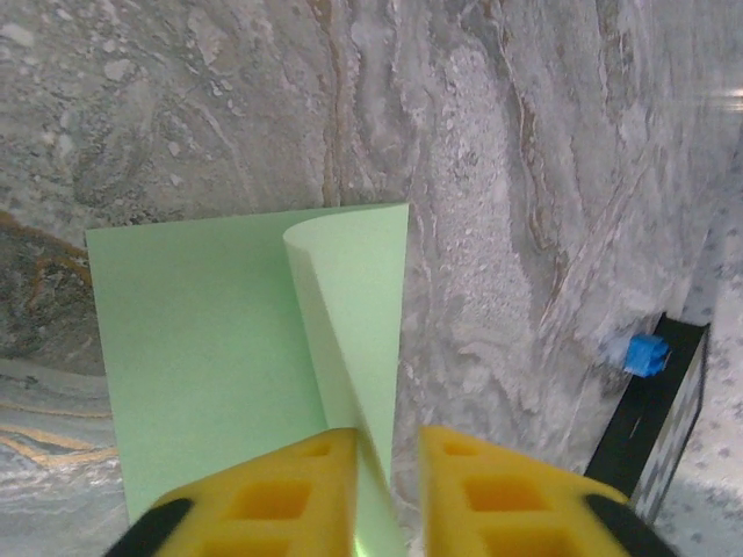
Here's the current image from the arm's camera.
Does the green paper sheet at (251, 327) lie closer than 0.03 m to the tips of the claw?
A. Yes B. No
B.
